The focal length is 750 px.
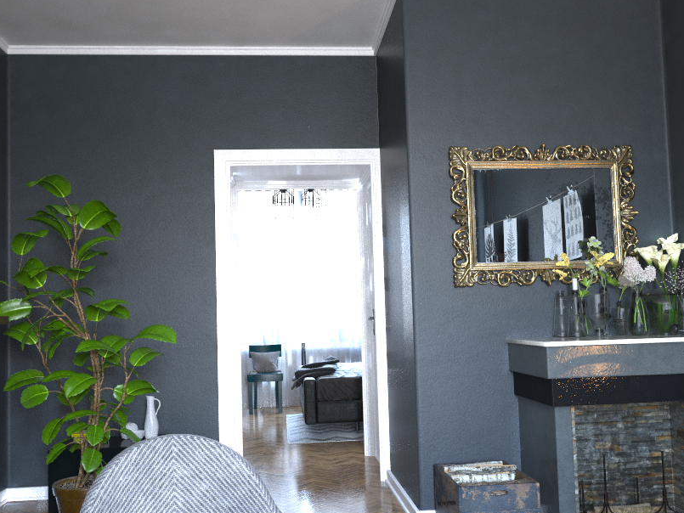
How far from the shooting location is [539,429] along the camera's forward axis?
3.73 m

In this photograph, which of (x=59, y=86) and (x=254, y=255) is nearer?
(x=59, y=86)

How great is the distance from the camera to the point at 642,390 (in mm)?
3521

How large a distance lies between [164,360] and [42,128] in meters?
1.76

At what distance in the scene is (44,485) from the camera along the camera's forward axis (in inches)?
193

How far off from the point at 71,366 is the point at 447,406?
8.33ft

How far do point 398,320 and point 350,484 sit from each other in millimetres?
1251

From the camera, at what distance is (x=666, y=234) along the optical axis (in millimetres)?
4206

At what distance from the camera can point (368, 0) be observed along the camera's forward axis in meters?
4.52

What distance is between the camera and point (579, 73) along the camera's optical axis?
4240 millimetres

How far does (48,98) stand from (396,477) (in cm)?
342

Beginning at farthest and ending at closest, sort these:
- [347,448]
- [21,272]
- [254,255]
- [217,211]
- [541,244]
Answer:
[254,255]
[347,448]
[217,211]
[541,244]
[21,272]

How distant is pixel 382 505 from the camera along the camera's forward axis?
174 inches

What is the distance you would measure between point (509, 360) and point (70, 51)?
3.54 metres

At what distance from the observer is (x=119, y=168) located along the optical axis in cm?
512

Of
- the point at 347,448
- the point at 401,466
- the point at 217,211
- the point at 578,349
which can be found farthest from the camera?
the point at 347,448

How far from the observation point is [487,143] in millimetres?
4163

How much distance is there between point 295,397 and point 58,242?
5.04 m

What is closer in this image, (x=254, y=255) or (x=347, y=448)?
(x=347, y=448)

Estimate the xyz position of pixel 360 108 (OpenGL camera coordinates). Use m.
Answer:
(0.13, 1.04, -5.29)

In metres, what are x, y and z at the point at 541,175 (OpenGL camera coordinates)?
(1.10, 0.45, -4.15)

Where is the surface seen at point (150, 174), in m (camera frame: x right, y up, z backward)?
(-1.29, 0.55, -5.13)

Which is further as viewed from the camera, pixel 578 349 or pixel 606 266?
pixel 606 266
